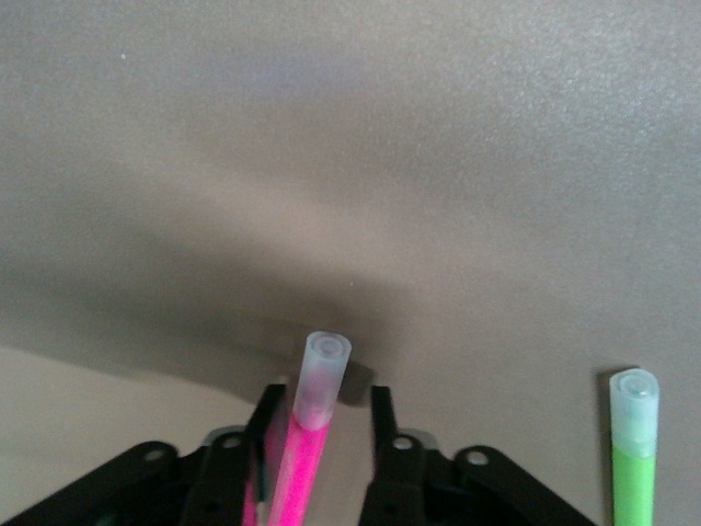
> From the camera's point of view, which is nearer: the point at 274,98 or the pink marker at 301,460? Reply in plain English.
The point at 274,98, I think.
> Find the distance between the point at 185,404 and the camera. Report lengths in millimeters. Reply in plain English.
I'd estimate 169mm.
> Give an estimate of the distance between the point at 274,98 and the pink marker at 301,460. Report lengths in millimeters. Reply in plain English.
That's roughly 135mm.
> Tell me how far it is between the point at 185,404 and the point at 250,308. Report lengths in millimeters. Reply in plain English.
They're about 56mm apart.
> How do the point at 630,276 and the point at 260,36 compare, which is closer to the camera? Reply in plain English.
Going with the point at 260,36.
> Work out how far the point at 413,68 is from the camera's viewpoint. Report lengths in millimeters. Reply in plain English.
I'd estimate 107mm.
> please estimate depth for the point at 250,308
Report lengths in millimeters. Reply in plain English.
That's 146mm.
